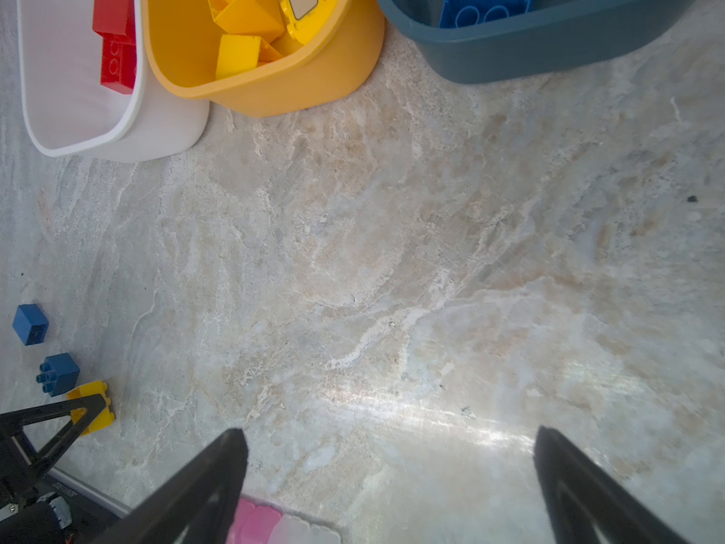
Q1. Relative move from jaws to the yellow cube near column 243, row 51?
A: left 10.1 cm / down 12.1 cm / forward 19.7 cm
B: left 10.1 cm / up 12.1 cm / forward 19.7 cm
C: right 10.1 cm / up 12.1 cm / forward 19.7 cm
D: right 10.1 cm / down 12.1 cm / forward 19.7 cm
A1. B

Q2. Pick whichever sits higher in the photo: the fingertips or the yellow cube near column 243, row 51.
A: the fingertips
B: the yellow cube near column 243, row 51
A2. B

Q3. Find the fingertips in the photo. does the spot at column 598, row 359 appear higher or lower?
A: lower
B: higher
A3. B

